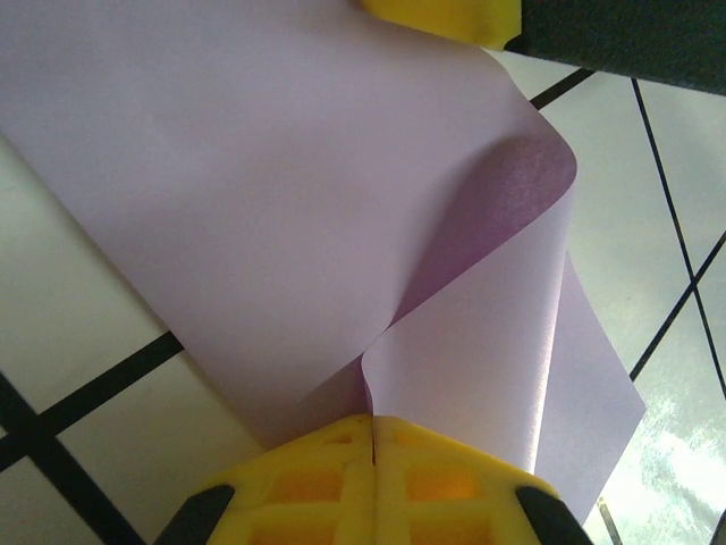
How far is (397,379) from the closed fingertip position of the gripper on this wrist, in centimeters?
1.4

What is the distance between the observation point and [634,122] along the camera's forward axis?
0.162 m

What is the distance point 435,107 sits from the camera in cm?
10.6

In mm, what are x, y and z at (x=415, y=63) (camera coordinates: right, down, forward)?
(13, -49, 103)

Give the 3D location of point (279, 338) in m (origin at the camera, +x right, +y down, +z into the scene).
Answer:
(-0.015, 0.012, 0.084)

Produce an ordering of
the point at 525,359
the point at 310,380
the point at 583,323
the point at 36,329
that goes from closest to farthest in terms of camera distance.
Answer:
the point at 36,329
the point at 310,380
the point at 525,359
the point at 583,323

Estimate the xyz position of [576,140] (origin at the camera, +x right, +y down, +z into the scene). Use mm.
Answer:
(68, -43, 141)

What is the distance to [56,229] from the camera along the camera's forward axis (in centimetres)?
6.6

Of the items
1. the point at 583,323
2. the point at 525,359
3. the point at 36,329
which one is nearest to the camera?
the point at 36,329

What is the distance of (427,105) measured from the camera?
10.5 centimetres

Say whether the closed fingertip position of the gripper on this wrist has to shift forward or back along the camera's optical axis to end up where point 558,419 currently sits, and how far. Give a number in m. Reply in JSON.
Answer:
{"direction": "forward", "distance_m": 0.038}

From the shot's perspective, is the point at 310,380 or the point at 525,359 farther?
the point at 525,359

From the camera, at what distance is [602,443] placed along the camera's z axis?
0.476 feet

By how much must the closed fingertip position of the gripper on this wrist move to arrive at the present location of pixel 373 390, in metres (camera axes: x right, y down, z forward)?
(0.001, -0.010, 0.001)

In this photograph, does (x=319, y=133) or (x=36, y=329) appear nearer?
(x=36, y=329)

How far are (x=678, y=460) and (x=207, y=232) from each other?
19.8 centimetres

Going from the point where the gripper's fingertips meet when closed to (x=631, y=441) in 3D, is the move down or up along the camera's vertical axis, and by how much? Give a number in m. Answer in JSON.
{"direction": "down", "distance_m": 0.024}

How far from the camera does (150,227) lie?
73 millimetres

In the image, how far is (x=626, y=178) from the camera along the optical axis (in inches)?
6.21

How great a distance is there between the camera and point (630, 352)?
157 millimetres

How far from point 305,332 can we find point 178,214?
3.2 cm

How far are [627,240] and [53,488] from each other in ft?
0.566

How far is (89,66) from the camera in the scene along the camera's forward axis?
6.9cm

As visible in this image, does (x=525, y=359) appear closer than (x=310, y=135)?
No

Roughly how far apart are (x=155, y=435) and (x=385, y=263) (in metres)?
0.054

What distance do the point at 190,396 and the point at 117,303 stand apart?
0.020 meters

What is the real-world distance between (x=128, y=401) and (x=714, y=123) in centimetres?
25.3
